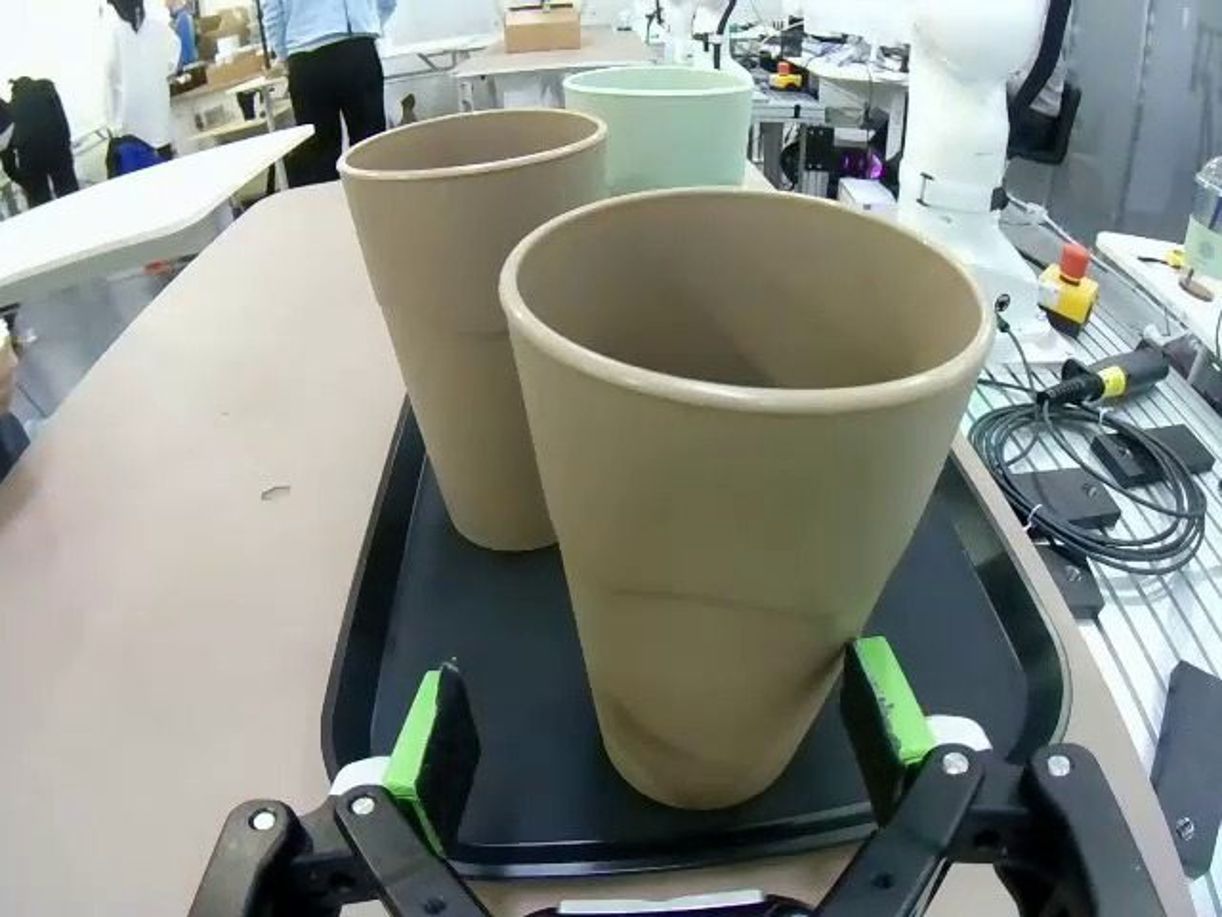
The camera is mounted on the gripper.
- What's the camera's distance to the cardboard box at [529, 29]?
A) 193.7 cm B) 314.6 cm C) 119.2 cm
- A
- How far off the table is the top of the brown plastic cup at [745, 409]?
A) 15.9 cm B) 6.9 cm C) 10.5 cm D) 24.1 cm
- A
